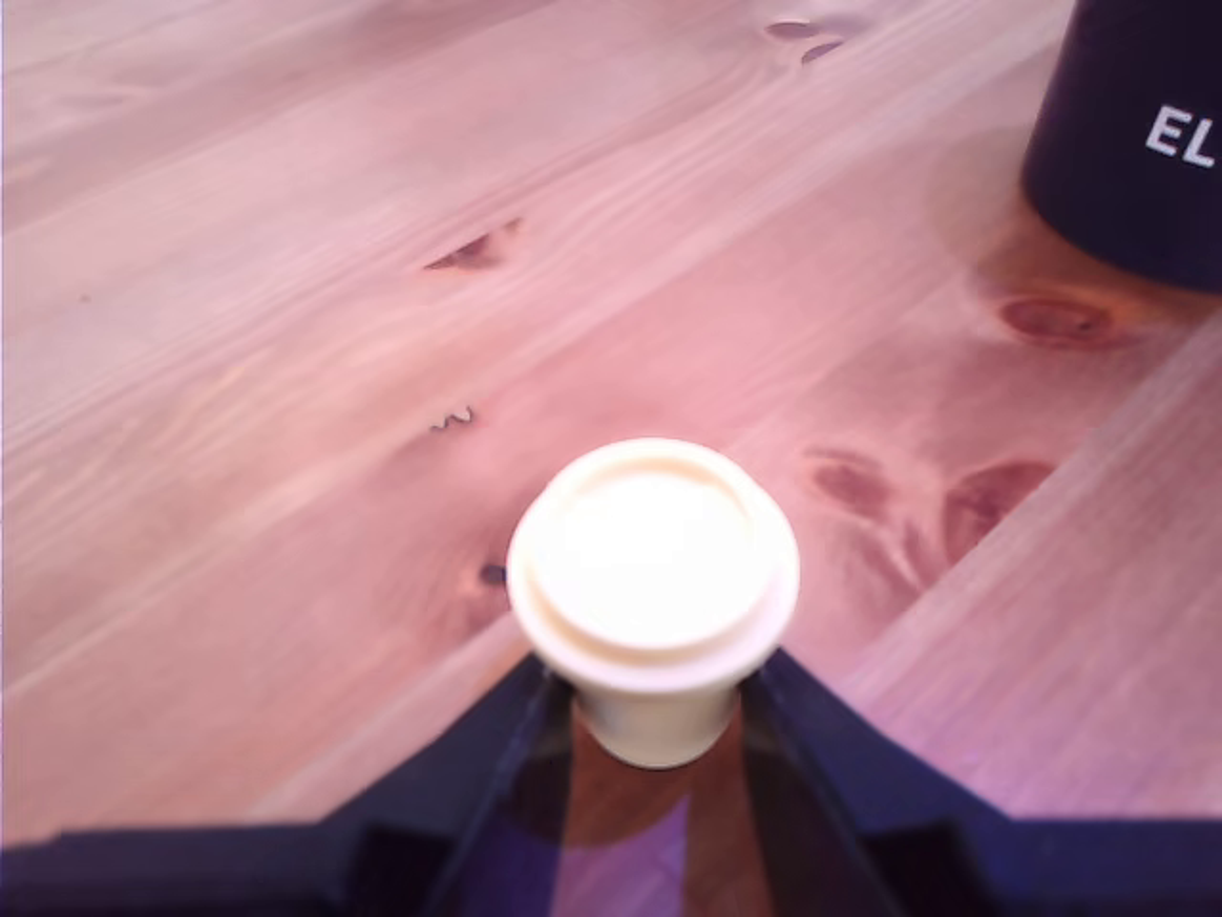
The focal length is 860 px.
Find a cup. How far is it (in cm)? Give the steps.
Position in the image: (652, 568)
Endpoints: (540, 497), (749, 673)
Size in the image = √((749 − 540)² + (673 − 497)²) = 273 px
Physical size ≈ 3.3 cm
Depth = focal length × physical size / size in the image = 860 × 3.3 / 273 = 10.4 cm
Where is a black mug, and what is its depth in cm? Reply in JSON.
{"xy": [1121, 170], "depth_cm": 18.8}
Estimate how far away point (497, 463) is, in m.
0.174
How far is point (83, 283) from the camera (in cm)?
21.7
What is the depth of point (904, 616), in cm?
14.7
